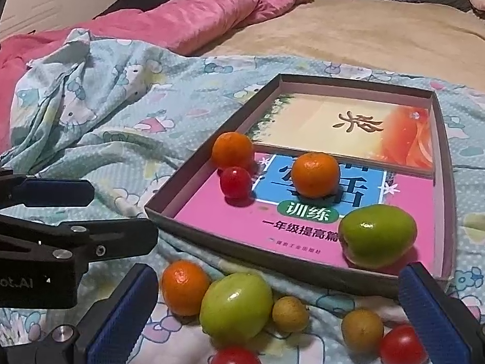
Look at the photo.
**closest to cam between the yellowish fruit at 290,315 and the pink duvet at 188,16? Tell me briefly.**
The yellowish fruit is nearer.

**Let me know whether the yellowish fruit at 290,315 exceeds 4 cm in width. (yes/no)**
no

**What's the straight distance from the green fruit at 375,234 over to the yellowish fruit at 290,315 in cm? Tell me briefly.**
They're about 7.3 cm apart.

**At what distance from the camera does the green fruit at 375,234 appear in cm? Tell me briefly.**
18.9 cm.

